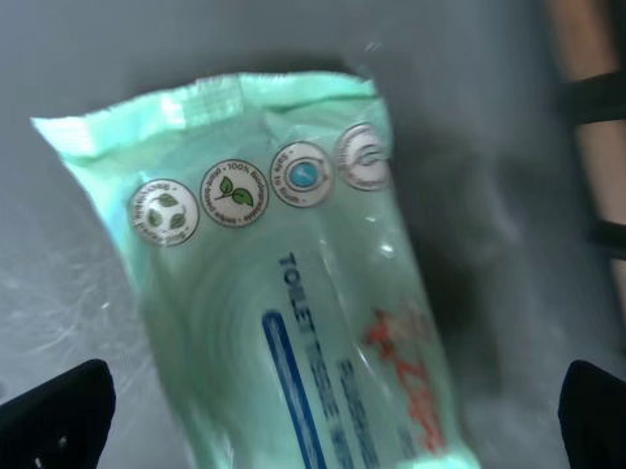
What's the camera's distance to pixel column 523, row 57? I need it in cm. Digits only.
11.5
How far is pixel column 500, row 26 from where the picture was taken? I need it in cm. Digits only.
11.3
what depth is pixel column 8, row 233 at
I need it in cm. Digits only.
12.2
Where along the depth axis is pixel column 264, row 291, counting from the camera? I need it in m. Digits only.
0.098
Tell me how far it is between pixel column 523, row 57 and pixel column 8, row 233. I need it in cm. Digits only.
15.3
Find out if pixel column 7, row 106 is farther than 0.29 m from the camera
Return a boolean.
False
